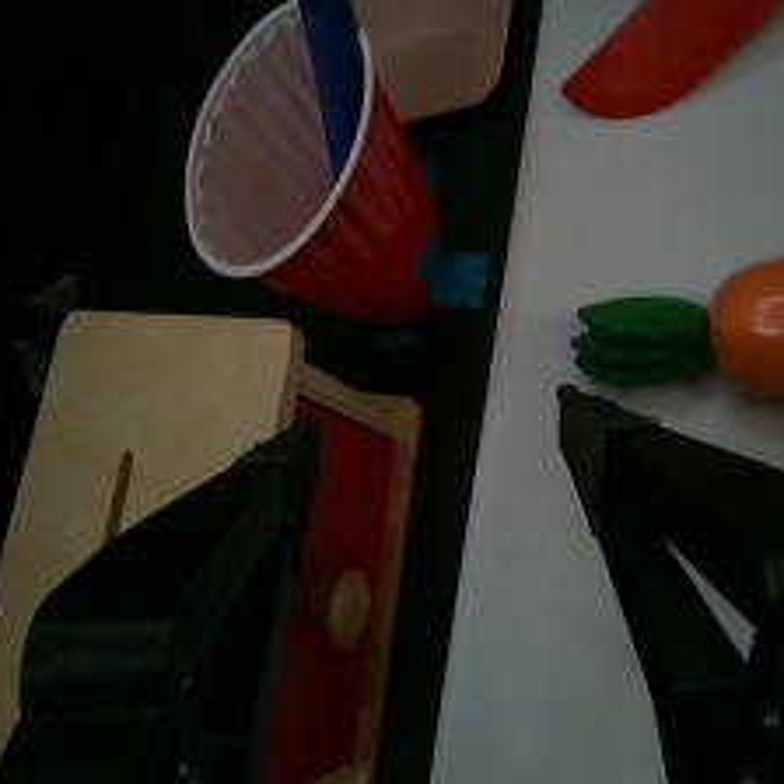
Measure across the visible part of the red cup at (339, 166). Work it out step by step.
Actual span ~ 10.4 cm
Edge pixels: (198, 116), (428, 198)
Span in the image = sqrt((428 - 198)**2 + (198 - 116)**2) = 244 px
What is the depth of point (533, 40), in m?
0.29
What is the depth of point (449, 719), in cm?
23.3
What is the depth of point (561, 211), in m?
0.26
